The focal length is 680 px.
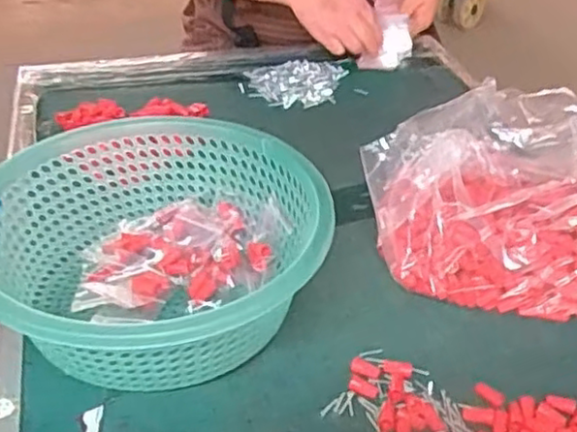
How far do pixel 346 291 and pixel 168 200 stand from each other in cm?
19.5

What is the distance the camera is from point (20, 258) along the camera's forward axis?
58.7 cm

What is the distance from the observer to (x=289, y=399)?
20.27 inches

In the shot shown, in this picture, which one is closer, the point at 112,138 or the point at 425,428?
the point at 425,428

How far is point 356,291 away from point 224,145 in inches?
7.22

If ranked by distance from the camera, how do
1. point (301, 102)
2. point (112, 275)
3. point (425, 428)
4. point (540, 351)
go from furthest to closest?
point (301, 102) > point (112, 275) > point (540, 351) > point (425, 428)

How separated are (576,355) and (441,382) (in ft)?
0.381

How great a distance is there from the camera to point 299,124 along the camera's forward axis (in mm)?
893

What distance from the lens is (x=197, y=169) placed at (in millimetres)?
659

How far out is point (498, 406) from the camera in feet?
1.620

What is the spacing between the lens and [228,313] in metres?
0.438

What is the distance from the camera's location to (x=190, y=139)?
0.648m

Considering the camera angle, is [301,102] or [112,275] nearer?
[112,275]

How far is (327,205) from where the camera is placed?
530mm

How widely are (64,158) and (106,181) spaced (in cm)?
4.7

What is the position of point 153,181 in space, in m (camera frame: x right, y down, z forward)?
(-0.127, -0.032, 0.663)

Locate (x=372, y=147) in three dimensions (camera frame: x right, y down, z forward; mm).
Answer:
(86, -68, 683)

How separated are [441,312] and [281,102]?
0.428 metres

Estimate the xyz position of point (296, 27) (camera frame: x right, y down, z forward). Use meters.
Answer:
(0.014, -0.292, 1.073)

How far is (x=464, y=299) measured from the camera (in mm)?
584

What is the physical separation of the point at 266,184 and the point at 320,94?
0.330 metres

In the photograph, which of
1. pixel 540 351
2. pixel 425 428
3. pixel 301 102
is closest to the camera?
pixel 425 428
